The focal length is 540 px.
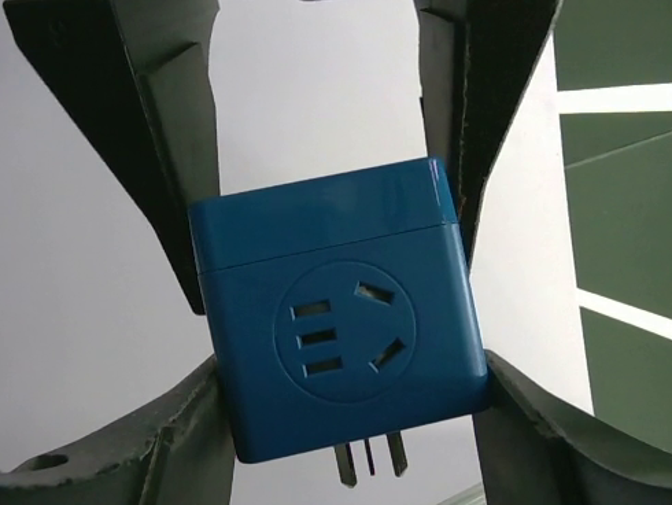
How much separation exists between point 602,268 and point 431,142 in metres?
1.724

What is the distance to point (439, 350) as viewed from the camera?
114 millimetres

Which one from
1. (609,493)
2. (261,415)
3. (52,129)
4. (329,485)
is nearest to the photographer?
(609,493)

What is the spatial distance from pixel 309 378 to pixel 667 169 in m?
1.905

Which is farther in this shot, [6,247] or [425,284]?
[6,247]

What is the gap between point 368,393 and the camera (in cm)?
11.3

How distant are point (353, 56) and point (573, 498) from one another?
2.090 ft

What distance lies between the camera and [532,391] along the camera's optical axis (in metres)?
0.102

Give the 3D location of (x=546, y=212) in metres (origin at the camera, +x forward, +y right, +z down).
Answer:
(0.775, 0.308, -0.059)

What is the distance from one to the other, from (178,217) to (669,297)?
203.9 cm

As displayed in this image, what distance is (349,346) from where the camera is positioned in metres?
0.113

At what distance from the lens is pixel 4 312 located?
599 mm

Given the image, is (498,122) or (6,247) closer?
(498,122)

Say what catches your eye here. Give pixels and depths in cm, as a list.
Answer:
- plug [339,316]: 11.3 cm

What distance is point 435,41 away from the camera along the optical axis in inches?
5.41

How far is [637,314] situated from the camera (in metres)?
1.747

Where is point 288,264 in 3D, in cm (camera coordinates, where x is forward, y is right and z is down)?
(11.3, -1.0, 0.3)

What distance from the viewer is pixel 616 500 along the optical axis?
0.057 meters
